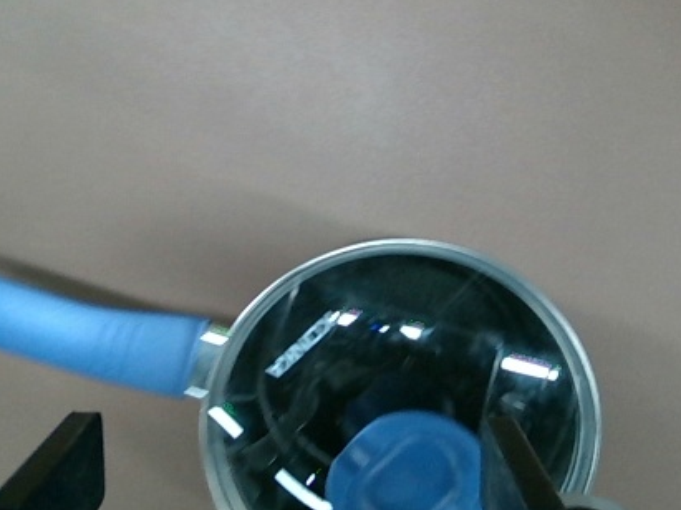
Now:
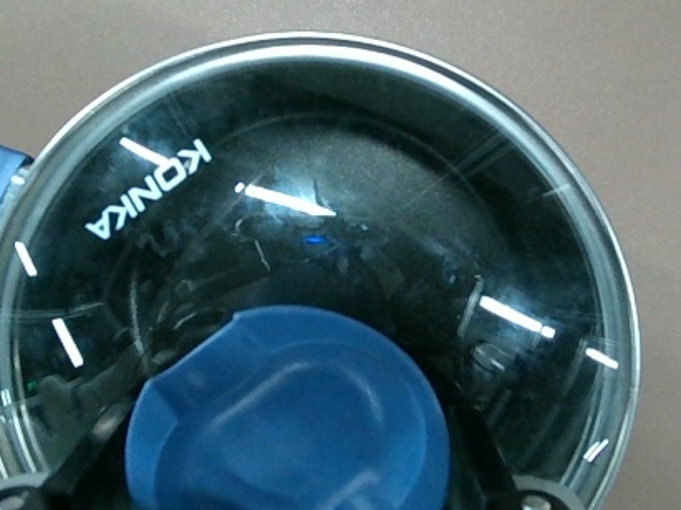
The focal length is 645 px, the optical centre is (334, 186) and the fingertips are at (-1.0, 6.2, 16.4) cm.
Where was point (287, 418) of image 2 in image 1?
[405, 470]
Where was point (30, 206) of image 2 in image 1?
[228, 360]
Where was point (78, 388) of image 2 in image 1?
[242, 449]
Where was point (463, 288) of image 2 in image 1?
[488, 358]
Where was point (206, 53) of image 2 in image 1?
[324, 258]
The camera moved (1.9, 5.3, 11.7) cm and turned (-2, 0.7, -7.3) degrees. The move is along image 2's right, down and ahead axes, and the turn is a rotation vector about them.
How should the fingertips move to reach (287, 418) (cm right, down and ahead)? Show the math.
Match in image 1: (405, 470)
Lens distortion: small
With the camera's turn undone = (405, 470) rotated by (2, -0.7, 7.3) degrees = (361, 449)
Parallax in x = 361 - 287 = 74 px
Pixels from centre = 361 - 334 = 27 px
Depth = (focal length * move right - pixels from centre * move ahead) / parallax = (645 * 1.9 - 27 * 11.7) / 74 = (1225.5 - 315.9) / 74 = 909.6 / 74 = 12.3 cm
Right of the camera = (x - centre x) * depth / focal length = (287 - 334) * 12.3 / 645 = -0.9 cm
Down from the camera = (y - centre y) * depth / focal length = (418 - 186) * 12.3 / 645 = 4.4 cm
Offset = (right, down, depth) - fingertips = (-0.9, 4.4, 12.3) - (-1.0, 6.2, 16.4) = (0.1, -1.8, -4.1) cm
If I closed now, would that point be between the fingertips? no
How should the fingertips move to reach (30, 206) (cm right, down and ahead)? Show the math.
Match in image 1: (228, 360)
Lens distortion: small
With the camera's turn undone = (228, 360) rotated by (2, -0.7, 7.3) degrees = (201, 321)
Parallax in x = 201 - 30 = 171 px
Pixels from centre = 201 - 334 = -133 px
Depth = (focal length * move right - pixels from centre * move ahead) / parallax = (645 * 1.9 - (-133) * 11.7) / 171 = (1225.5 - (-1556.1)) / 171 = 2781.6 / 171 = 16.3 cm
Right of the camera = (x - centre x) * depth / focal length = (30 - 334) * 16.3 / 645 = -7.7 cm
Down from the camera = (y - centre y) * depth / focal length = (206 - 186) * 16.3 / 645 = 0.5 cm
Offset = (right, down, depth) - fingertips = (-7.7, 0.5, 16.3) - (-1.0, 6.2, 16.4) = (-6.7, -5.7, -0.1) cm
If I closed now, would that point be between the fingertips? no
